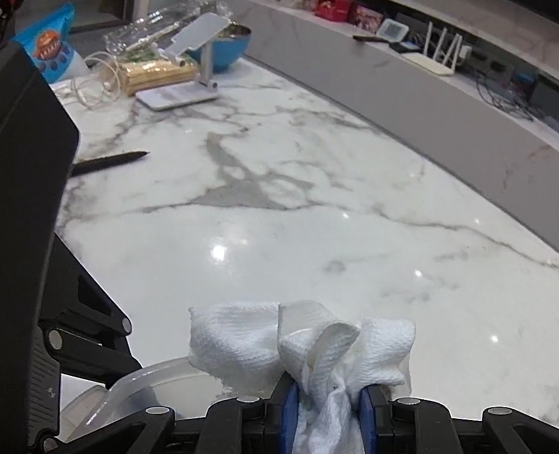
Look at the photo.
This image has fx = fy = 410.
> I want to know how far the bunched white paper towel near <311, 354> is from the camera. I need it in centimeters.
It's roughly 11.1 cm from the lens.
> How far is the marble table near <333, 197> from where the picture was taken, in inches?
16.4 in or so.
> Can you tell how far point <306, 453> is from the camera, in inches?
Close to 4.1 in.
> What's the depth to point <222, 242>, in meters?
Looks like 0.336 m.
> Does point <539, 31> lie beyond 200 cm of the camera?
No
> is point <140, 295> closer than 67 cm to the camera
Yes
